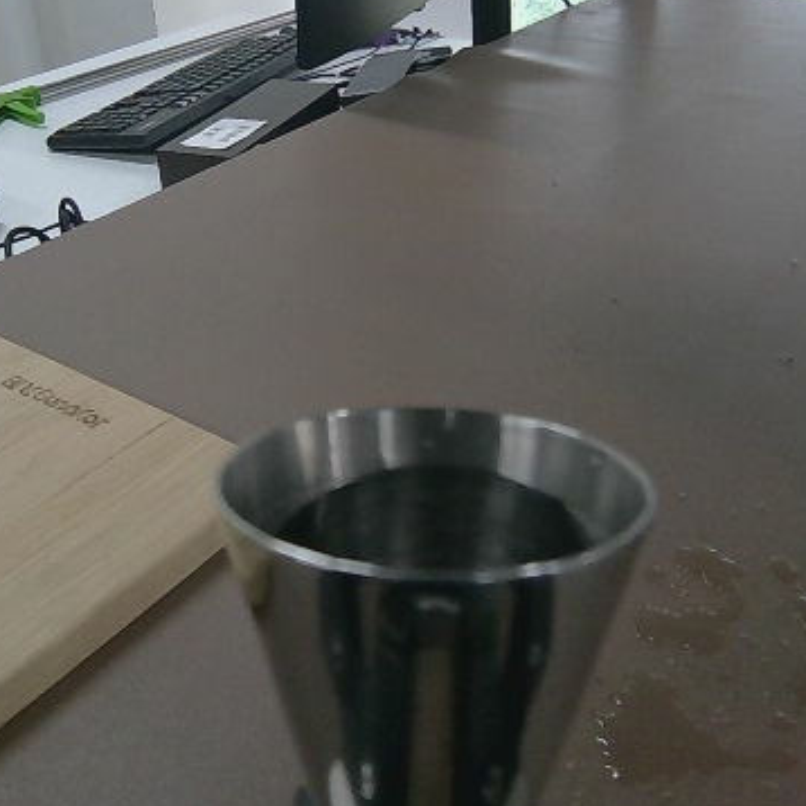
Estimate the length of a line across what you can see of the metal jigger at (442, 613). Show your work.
Actual size ~ 3.8 cm
Edge pixels: (253, 613), (611, 613)
Size in pixels = 611 - 253 = 358 px
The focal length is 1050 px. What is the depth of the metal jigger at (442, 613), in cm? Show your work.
Depth = focal length * actual size / size in pixels = 1050 * 3.8 / 358 = 11.1 cm
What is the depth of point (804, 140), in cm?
76.8
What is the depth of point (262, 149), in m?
0.82
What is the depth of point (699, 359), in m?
0.51
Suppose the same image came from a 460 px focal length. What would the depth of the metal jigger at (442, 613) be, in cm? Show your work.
Depth = focal length * actual size / size in pixels = 460 * 3.8 / 358 = 4.9 cm
